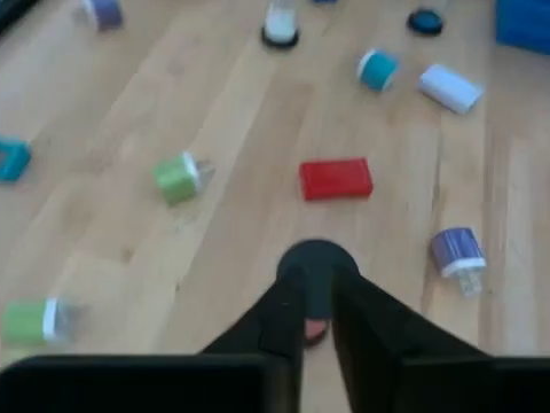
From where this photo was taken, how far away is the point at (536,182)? ~35.8 cm.
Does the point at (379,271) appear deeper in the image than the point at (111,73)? No.
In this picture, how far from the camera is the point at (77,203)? ~31.8 cm.
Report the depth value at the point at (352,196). ~33.4 cm.
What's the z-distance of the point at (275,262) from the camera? ~30.3 cm.
